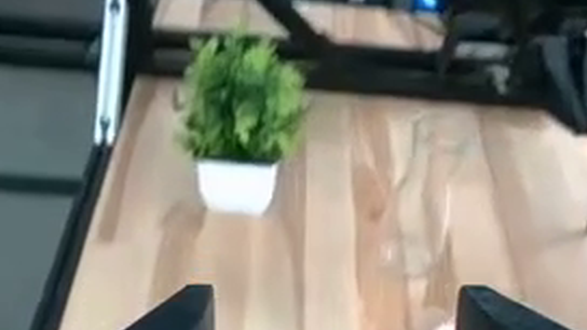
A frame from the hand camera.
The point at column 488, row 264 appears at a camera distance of 61.2 cm.
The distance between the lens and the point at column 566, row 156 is 72.8 cm.
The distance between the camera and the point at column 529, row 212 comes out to 66.4 cm.
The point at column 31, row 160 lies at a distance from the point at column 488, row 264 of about 151.3 cm.
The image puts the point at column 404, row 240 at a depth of 62.5 cm.
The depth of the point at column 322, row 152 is 70.3 cm.
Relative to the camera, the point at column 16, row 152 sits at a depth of 186.6 cm.
